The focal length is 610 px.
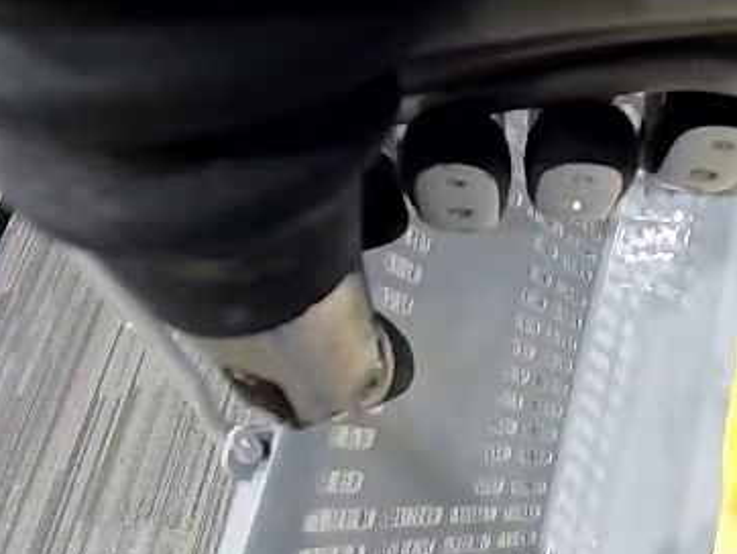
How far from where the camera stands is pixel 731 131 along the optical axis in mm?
77

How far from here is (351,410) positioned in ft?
0.34

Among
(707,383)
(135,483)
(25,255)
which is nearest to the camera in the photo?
(707,383)

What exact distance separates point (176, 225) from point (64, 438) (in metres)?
1.28

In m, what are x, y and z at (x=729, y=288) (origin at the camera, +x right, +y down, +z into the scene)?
(0.186, 0.006, 0.293)

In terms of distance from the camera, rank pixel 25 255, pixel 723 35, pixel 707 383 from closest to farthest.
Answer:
pixel 723 35 < pixel 707 383 < pixel 25 255

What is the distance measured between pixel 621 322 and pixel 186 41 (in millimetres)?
313

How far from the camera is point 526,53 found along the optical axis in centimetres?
7.2

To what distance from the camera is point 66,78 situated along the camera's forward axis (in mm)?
55

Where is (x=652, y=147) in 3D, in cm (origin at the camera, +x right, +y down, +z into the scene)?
(4.4, -2.0, 8.8)

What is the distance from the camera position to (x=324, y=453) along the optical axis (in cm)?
20.0

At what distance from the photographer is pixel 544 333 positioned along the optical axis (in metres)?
0.30

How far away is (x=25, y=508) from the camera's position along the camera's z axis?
1189 millimetres

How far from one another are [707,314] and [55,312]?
1395 millimetres

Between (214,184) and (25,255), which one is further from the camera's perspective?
(25,255)

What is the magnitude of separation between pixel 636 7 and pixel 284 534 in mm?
176

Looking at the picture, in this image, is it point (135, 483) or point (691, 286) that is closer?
point (691, 286)

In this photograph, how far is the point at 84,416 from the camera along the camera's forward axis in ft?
3.93

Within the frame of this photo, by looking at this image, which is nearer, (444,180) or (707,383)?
(444,180)

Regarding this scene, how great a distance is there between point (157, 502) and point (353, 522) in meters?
0.87

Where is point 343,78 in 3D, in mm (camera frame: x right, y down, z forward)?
(-2, -20, 62)

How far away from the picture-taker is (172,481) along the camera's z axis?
38.92 inches

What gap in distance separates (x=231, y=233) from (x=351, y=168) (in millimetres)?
14
